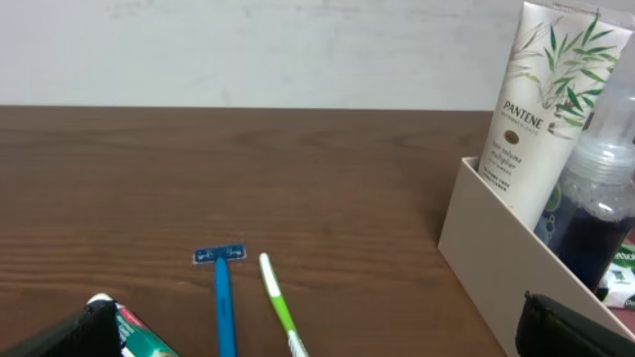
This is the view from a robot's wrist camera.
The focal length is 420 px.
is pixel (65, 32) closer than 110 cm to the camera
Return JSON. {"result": true}
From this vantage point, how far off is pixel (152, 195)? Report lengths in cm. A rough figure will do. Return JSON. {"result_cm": 42}
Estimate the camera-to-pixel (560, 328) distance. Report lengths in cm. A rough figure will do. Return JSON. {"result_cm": 8}
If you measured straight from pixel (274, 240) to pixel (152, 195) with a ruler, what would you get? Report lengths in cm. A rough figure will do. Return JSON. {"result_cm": 14}
